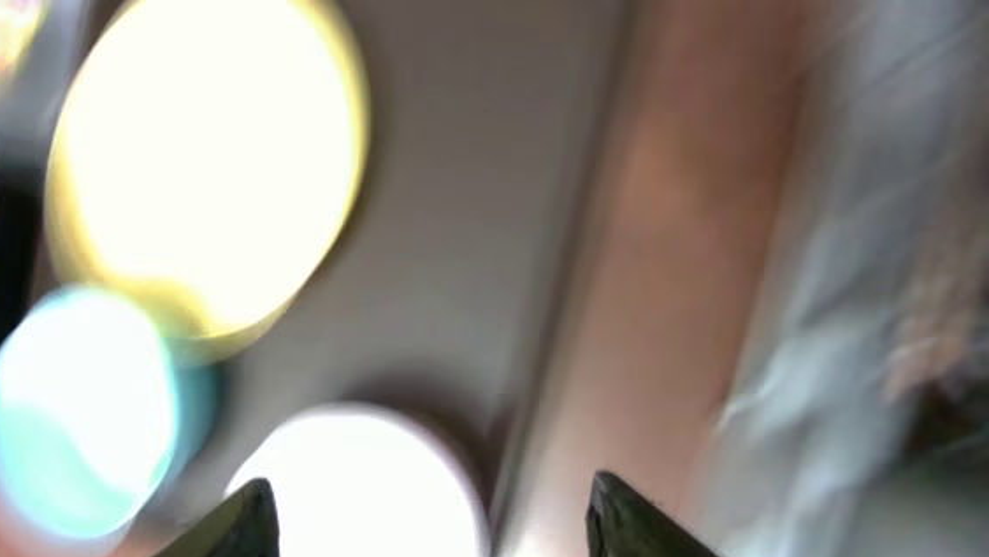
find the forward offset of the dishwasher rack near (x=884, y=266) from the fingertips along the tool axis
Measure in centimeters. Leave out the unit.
13.5

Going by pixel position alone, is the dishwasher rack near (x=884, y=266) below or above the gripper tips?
above

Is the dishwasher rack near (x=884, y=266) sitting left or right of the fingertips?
right

